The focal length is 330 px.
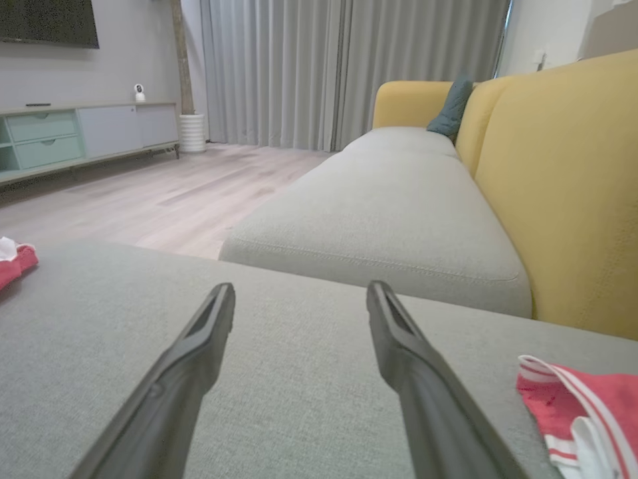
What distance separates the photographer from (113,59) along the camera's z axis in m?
2.67

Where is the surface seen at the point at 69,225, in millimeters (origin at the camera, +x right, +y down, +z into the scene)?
(-1225, -71, 1516)

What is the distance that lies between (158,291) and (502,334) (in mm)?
364

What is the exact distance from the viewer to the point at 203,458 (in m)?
0.18

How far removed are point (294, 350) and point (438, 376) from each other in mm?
219

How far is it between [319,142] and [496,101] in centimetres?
257.4

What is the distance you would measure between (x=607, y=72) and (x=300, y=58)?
350.9cm

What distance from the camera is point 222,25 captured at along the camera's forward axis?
3647 millimetres

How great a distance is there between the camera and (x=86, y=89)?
8.109 ft

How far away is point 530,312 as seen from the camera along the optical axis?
537 millimetres

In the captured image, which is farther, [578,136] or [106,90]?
[106,90]

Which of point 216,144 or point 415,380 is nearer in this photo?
point 415,380

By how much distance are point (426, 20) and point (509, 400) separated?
148.06 inches

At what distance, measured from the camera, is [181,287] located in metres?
0.37

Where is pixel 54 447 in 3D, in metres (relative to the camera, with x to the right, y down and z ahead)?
(-0.169, 0.132, 0.182)

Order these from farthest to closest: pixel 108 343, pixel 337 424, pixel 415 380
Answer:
1. pixel 108 343
2. pixel 337 424
3. pixel 415 380

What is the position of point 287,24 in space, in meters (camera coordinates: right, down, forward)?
(-0.331, -2.206, 3.489)

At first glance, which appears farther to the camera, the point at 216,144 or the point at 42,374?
the point at 216,144

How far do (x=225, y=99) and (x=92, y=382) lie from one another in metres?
4.21

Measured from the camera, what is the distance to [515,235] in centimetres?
71.7

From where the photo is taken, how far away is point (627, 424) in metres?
0.19

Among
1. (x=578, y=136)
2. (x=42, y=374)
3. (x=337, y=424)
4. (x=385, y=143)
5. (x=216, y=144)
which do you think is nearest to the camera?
(x=337, y=424)

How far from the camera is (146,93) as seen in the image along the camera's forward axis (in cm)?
304.7
